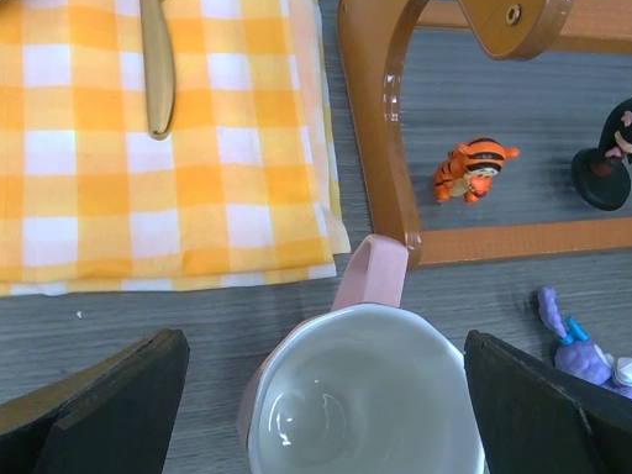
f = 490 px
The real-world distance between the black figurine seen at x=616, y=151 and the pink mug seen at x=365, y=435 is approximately 236 mm.
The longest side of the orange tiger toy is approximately 46 mm.
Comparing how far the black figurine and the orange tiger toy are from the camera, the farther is the black figurine.
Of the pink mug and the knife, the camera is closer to the pink mug.
